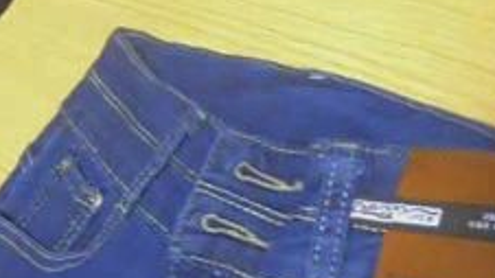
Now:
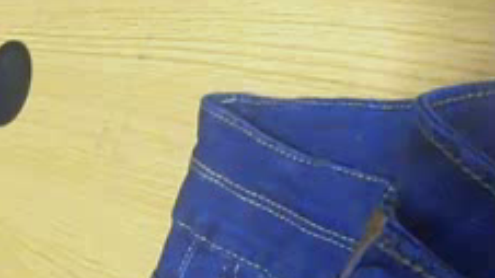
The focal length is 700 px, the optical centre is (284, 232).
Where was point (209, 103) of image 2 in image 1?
[117, 33]
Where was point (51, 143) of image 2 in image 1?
[7, 47]
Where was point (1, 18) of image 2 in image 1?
out of view
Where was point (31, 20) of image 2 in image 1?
out of view
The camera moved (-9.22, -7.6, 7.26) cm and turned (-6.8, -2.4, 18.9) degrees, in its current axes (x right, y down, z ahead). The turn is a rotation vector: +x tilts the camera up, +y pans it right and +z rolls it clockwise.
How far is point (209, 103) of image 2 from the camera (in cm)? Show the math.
Same point in image 1: (117, 33)
Lens distortion: too large to triangulate
Depth: about 29.6 cm
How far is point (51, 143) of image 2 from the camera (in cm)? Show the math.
Same point in image 1: (7, 47)
Lens distortion: too large to triangulate
Depth: about 37.1 cm
